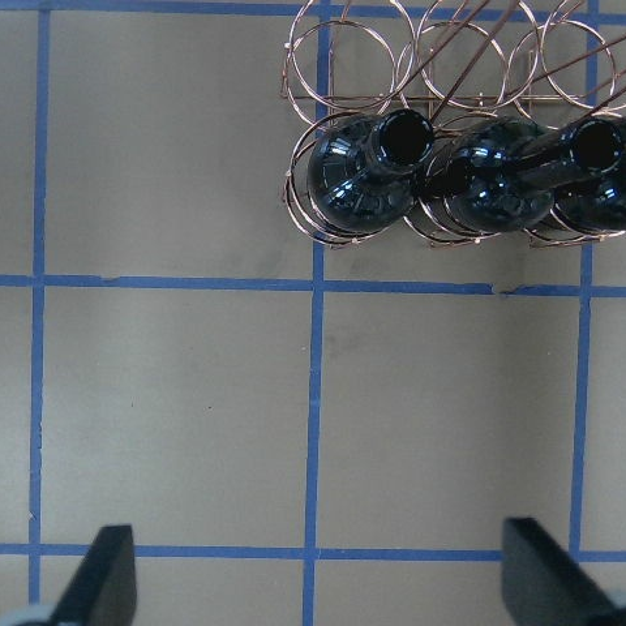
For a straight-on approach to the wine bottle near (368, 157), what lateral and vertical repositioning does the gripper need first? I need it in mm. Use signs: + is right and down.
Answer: (37, -123)
